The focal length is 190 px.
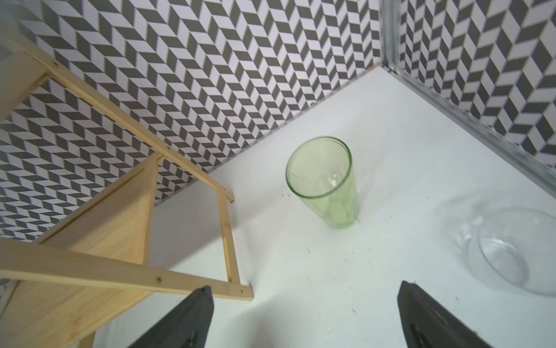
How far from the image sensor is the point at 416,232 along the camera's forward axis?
278 millimetres

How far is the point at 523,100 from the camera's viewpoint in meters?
0.28

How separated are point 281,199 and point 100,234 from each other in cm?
27.7

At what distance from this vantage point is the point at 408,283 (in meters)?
0.09

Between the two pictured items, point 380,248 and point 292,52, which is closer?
point 380,248

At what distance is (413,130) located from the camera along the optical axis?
361mm

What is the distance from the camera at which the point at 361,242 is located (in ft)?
0.98

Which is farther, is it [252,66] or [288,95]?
[288,95]

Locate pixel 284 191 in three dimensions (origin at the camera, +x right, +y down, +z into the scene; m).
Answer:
(-0.018, 0.019, 0.402)

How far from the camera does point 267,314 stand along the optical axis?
299mm

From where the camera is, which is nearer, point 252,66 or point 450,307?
point 450,307

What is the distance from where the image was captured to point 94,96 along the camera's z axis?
246 millimetres

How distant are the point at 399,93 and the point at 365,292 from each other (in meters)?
0.38

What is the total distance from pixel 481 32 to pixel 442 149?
0.559ft

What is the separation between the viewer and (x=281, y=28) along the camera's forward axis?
0.40 metres

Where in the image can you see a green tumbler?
[323, 184]

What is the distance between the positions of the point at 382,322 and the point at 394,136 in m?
0.29

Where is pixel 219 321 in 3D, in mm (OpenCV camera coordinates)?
(-123, 214, 320)
